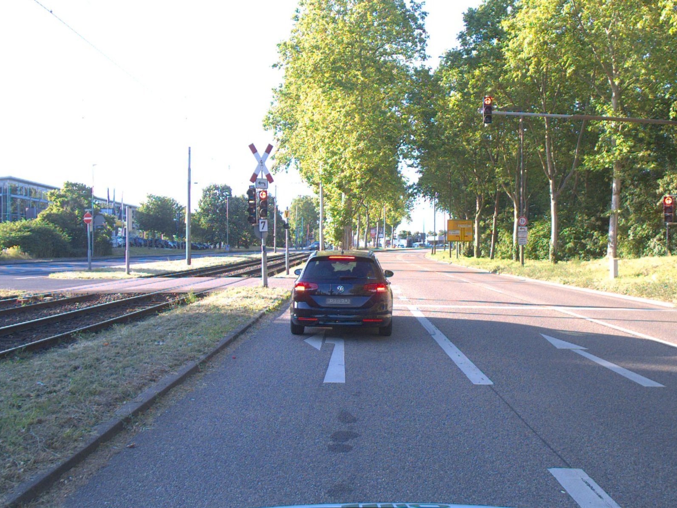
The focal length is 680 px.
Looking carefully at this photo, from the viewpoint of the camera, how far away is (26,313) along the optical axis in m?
17.2

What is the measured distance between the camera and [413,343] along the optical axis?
1115 cm

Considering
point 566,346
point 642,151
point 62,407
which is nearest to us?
point 62,407

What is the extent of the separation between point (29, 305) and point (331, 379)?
47.8 feet

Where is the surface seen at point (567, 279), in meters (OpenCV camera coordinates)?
(10.03, 1.06, 29.70)

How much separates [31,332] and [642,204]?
1466 inches

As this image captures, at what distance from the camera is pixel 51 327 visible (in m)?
14.2

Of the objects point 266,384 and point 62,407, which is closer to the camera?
point 62,407

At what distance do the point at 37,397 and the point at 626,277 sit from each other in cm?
2551

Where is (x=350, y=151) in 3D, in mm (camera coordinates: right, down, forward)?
(701, -5747, 40150)

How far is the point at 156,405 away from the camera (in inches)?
255

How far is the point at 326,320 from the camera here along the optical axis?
11268mm

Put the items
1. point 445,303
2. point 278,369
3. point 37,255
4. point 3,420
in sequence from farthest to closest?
point 37,255, point 445,303, point 278,369, point 3,420

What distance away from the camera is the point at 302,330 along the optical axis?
37.4ft

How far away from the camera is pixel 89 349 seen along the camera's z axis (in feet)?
30.6

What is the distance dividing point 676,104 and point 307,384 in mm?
33258

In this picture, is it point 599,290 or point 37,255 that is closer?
point 599,290

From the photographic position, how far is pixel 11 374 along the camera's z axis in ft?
25.2

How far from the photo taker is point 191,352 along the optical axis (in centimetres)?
914

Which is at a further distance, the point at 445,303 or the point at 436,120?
the point at 436,120

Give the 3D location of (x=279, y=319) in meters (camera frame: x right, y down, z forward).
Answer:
(-1.25, 1.32, 14.57)

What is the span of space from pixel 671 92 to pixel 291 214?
785 inches

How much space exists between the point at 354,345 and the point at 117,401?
17.1 ft
